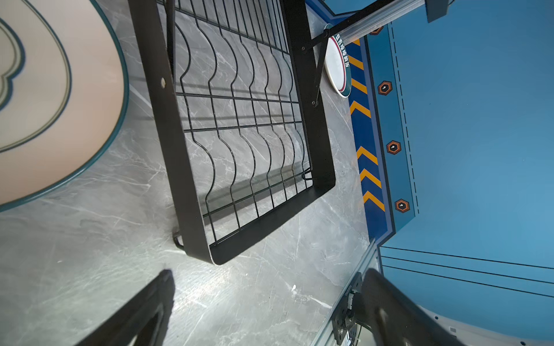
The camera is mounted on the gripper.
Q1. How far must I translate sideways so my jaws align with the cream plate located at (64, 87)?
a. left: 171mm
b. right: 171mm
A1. a

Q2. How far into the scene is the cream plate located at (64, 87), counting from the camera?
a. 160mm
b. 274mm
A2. a

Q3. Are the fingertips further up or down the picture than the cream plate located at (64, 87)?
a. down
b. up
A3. a

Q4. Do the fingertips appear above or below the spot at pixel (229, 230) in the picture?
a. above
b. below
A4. b

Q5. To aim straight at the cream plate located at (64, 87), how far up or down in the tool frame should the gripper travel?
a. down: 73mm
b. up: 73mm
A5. b

